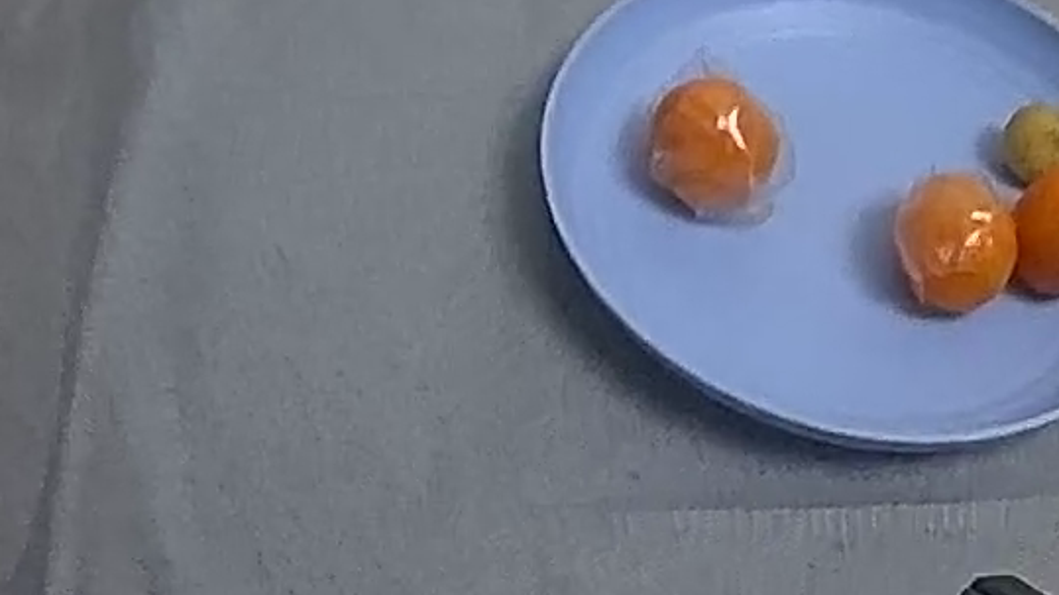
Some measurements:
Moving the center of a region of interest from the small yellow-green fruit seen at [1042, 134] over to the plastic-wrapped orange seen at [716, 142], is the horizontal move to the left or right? Left.
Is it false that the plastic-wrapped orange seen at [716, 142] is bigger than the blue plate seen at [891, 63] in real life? Yes.
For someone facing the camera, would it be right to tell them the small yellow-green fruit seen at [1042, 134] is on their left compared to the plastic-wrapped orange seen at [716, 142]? Yes.
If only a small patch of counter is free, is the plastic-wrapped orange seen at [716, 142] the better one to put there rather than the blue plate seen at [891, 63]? Yes.
